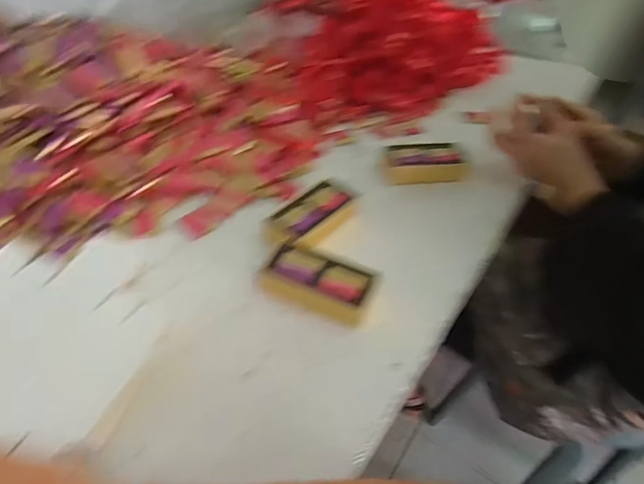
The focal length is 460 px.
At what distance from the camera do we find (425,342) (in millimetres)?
463

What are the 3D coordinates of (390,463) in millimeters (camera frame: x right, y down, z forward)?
(167, 539, 1113)

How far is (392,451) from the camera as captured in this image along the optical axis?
1.130 m

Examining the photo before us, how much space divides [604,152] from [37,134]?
2.849 feet

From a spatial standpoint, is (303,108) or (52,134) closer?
(52,134)

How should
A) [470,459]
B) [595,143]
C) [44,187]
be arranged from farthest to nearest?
[470,459] > [595,143] > [44,187]

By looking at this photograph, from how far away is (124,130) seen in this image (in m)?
0.588

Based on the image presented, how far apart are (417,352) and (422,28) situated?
2.077 feet

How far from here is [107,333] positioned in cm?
40.4

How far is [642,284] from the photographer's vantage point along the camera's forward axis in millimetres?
743

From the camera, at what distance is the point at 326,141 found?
0.696 m

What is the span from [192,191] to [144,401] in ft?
0.904

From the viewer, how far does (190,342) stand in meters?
0.422

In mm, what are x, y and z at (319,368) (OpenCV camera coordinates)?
(-2, 117, 422)

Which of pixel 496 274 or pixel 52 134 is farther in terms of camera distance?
pixel 496 274

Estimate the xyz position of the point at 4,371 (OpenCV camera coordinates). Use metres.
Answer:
(-0.251, 0.102, 0.368)

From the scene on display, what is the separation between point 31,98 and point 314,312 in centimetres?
42.6

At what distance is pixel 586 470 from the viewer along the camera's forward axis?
3.395ft

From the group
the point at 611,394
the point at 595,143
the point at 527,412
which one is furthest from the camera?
the point at 595,143

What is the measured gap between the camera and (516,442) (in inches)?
42.12

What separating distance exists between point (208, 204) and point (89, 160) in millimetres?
147

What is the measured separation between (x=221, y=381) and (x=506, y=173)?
1.505 ft

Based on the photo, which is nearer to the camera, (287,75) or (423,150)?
(423,150)
